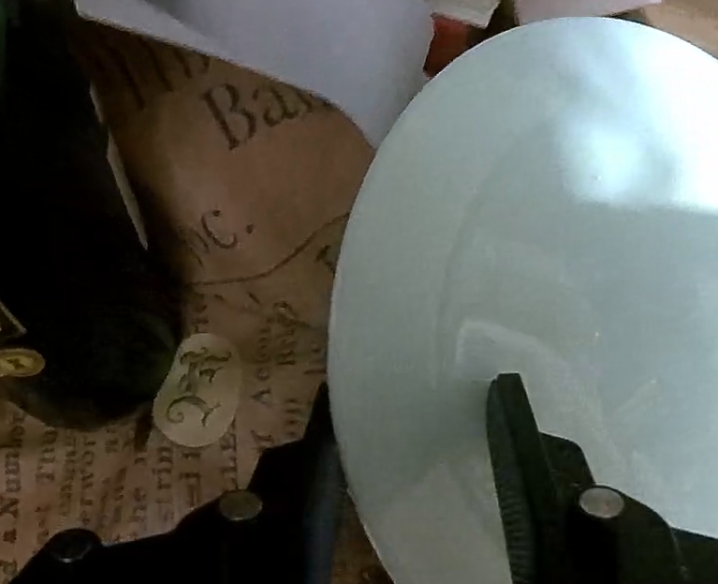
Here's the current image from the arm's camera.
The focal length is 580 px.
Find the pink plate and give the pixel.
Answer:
Pink plate not visible.
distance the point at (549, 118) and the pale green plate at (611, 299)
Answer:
52 mm.
